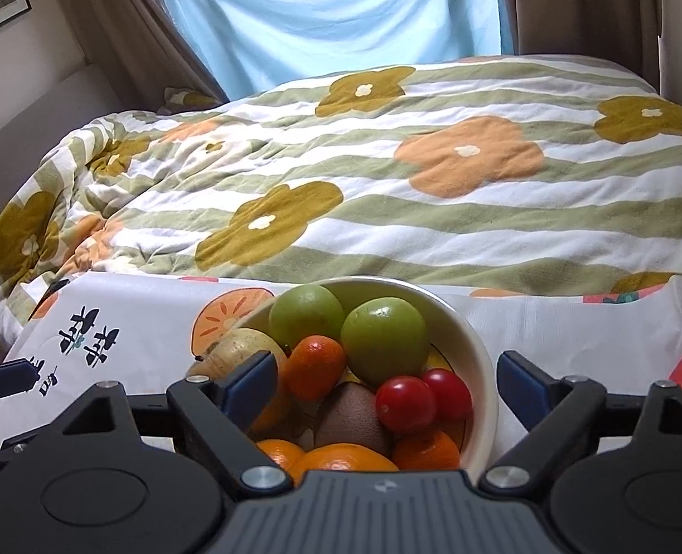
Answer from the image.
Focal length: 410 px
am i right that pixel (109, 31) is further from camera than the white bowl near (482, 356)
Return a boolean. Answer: True
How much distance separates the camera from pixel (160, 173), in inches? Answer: 44.4 in.
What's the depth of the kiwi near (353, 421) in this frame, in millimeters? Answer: 209 mm.
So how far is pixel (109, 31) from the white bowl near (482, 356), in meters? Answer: 1.949 m.
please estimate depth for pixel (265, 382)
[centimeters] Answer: 12.6 cm.
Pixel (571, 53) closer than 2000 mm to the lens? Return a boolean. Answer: True
